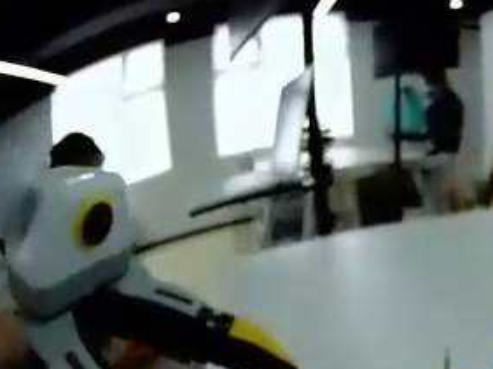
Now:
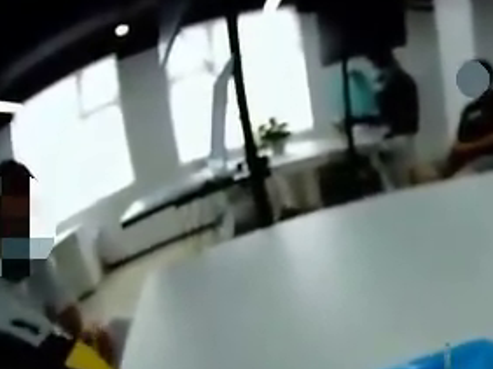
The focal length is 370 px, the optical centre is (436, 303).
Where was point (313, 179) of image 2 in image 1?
[352, 187]
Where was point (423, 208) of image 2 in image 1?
[484, 234]
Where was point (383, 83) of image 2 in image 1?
[431, 100]
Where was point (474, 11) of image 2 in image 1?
out of view
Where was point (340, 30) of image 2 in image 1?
[394, 43]
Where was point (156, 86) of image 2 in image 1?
[201, 77]
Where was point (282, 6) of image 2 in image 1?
[332, 11]
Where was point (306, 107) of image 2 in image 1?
[348, 114]
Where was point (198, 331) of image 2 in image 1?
[290, 325]
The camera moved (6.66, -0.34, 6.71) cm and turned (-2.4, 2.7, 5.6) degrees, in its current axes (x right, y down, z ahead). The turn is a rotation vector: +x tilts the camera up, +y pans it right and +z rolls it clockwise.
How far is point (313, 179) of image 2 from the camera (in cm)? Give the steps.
In image 1: (352, 187)
Lens distortion: too large to triangulate
Estimated depth ≈ 246.3 cm
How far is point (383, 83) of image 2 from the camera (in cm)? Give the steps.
In image 1: (431, 100)
Lens distortion: too large to triangulate
Estimated depth ≈ 176.4 cm
